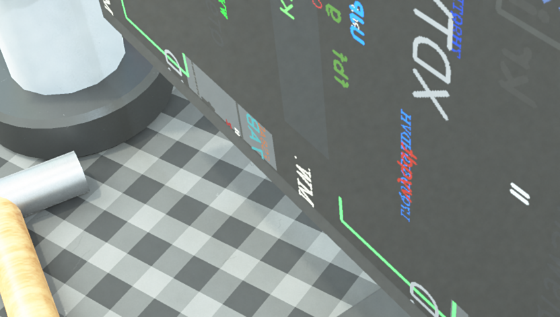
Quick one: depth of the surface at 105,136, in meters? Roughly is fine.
about 0.58 m
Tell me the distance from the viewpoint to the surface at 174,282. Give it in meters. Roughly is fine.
about 0.51 m
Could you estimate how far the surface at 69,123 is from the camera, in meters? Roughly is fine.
about 0.56 m
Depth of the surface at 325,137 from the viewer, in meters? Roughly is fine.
about 0.32 m
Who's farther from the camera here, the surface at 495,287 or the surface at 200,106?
the surface at 200,106
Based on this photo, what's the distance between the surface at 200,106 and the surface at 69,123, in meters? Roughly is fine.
about 0.17 m
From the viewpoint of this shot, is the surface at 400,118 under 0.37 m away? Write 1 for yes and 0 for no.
1
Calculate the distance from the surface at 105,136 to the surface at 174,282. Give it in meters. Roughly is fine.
about 0.12 m
